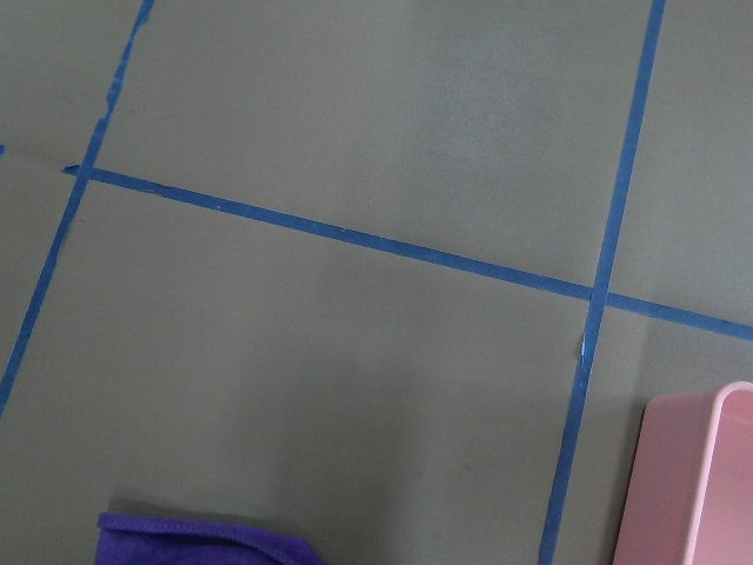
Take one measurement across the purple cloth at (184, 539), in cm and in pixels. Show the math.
True size ≈ 13.3 cm
Endpoints: (100, 539), (300, 539)
Size in pixels = 300 − 100 = 200 px
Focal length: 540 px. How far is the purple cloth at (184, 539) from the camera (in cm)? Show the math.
Distance = focal length × true size / size in pixels = 540 × 13.3 / 200 = 35.9 cm
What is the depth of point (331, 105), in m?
0.422
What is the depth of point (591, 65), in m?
0.417
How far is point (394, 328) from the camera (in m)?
0.391
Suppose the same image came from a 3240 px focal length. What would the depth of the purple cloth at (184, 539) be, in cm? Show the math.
Distance = focal length × true size / size in pixels = 3240 × 13.3 / 200 = 215.5 cm
